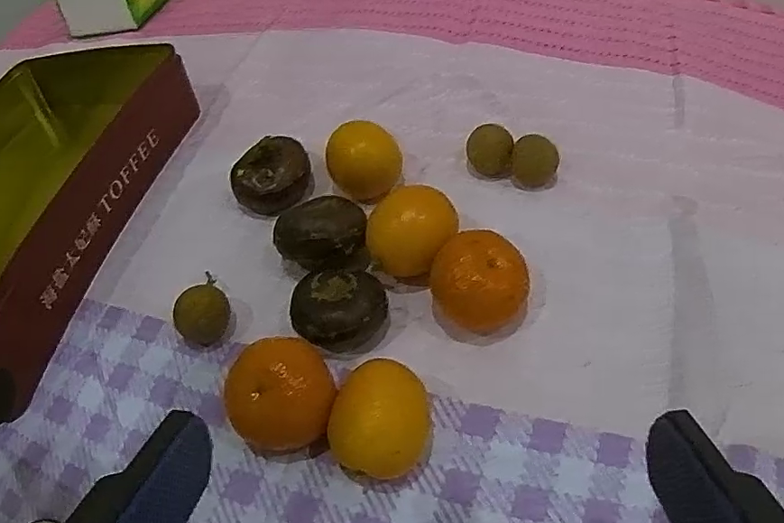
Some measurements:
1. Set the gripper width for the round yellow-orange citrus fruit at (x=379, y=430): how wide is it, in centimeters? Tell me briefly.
Approximately 3.3cm.
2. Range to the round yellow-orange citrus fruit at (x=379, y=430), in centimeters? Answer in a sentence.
I'd estimate 17.0cm.
